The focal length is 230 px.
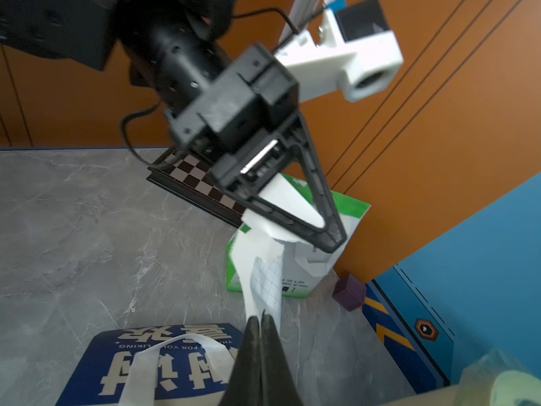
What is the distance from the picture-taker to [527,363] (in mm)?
430

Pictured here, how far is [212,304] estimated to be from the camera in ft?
1.52

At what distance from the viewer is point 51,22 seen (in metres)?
0.11

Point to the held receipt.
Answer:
(261, 270)

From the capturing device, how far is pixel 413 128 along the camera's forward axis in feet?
1.62

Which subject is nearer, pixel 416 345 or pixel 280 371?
pixel 280 371

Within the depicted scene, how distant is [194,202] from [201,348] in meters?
0.36

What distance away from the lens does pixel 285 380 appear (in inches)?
2.52

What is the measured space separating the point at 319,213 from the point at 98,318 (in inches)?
16.62

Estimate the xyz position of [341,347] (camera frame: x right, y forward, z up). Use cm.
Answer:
(16.2, 53.7, -31.0)

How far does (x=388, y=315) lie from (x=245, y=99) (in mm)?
658

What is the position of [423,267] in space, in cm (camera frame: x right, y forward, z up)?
(33.9, 52.5, -13.2)

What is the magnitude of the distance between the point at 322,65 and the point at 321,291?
0.56m

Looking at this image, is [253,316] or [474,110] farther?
[474,110]

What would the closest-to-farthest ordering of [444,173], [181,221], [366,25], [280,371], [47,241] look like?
[280,371] → [366,25] → [47,241] → [444,173] → [181,221]

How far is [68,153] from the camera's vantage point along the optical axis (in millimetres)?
521

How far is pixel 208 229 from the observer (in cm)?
56.6

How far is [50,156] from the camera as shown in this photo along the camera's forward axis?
496mm
